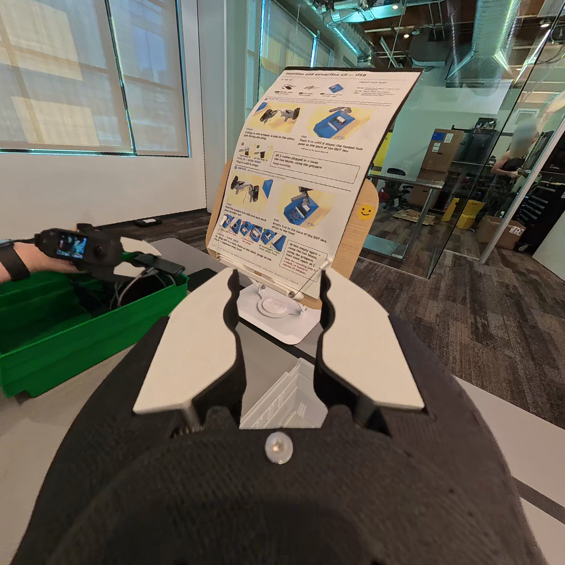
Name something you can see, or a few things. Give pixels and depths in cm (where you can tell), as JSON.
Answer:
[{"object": "clear plastic bin", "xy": [284, 397]}, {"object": "person", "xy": [516, 159]}, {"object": "hub", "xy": [162, 262], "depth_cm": 48.6}, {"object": "green bin", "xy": [91, 330], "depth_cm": 37.4}]

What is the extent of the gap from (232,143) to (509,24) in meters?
4.252

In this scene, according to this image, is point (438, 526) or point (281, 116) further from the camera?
point (281, 116)

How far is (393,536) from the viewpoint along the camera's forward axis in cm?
3.9

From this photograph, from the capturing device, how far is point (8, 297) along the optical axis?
43.0cm

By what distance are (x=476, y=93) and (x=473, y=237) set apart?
8.833 feet

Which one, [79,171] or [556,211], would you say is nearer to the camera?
[79,171]

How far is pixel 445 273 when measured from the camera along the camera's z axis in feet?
9.025

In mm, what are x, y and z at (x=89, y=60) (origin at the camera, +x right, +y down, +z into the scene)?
(-1737, -1996, 2128)

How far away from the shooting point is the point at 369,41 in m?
4.385

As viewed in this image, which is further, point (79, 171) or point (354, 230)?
point (79, 171)

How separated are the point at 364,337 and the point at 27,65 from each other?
3.202m

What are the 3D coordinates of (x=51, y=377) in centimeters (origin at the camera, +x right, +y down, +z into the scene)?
(-35.2, 14.4, 36.1)

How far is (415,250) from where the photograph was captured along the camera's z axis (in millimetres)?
3295

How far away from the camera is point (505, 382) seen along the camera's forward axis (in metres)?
1.427

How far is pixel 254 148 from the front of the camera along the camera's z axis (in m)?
0.473

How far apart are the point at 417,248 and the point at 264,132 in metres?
3.517

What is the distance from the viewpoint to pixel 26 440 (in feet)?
1.020
